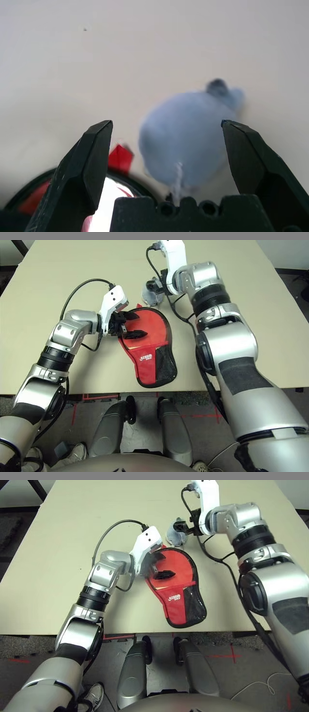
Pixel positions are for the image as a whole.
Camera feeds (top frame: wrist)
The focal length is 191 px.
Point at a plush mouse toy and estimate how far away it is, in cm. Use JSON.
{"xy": [186, 140], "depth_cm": 19.0}
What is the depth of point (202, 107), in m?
0.20
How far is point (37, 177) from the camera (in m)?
0.19
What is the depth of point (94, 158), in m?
0.09
